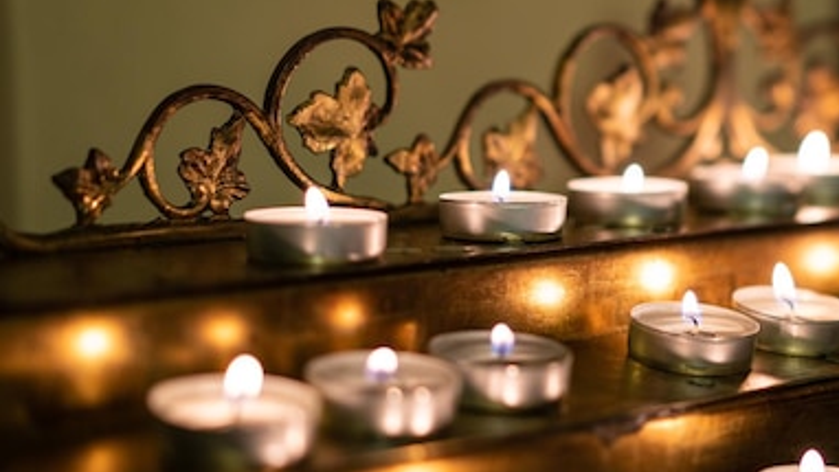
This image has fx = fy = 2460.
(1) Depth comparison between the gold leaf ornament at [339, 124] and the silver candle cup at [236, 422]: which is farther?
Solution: It's the gold leaf ornament.
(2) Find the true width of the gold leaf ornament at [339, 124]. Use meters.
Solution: 0.023 meters
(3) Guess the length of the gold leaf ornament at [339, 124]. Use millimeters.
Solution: About 32 millimeters, I think.
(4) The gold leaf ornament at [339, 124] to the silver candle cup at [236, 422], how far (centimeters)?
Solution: Best guess: 14.2 centimeters.
